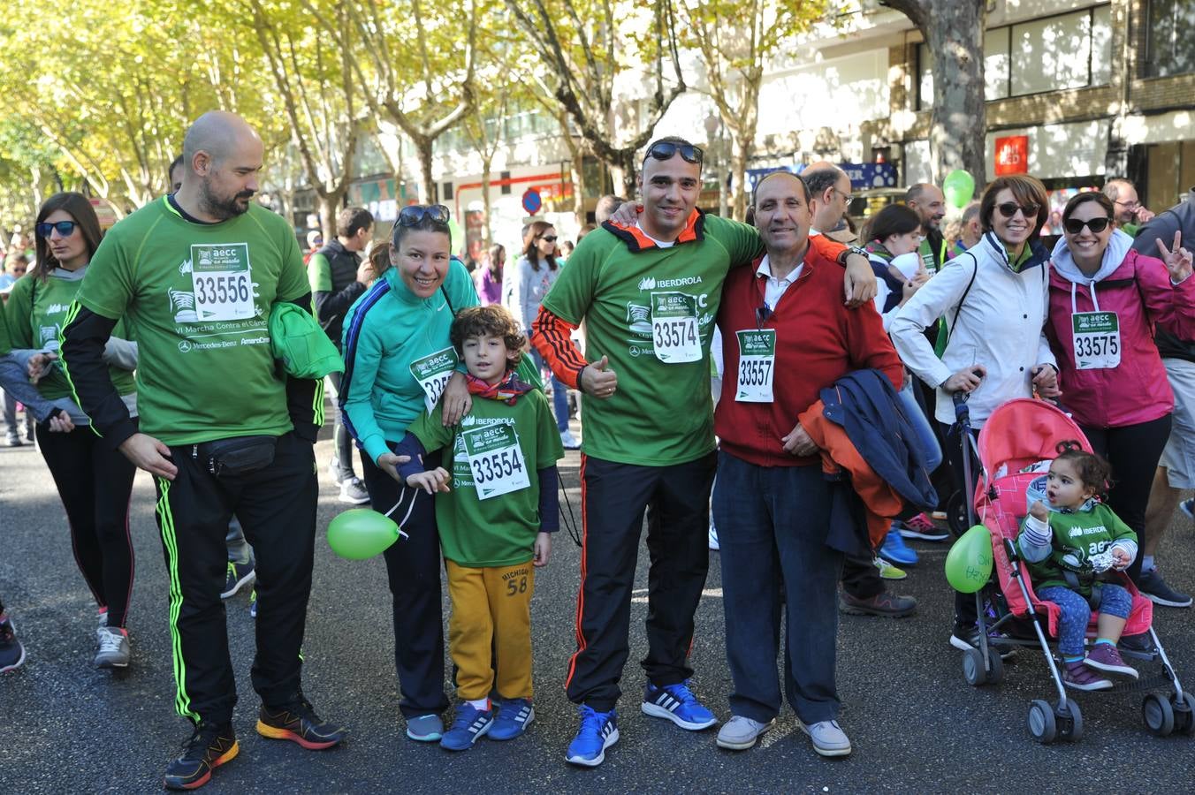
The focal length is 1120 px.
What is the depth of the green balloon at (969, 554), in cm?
419.5
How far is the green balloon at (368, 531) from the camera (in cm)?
379.9
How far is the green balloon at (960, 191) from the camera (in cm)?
844.5
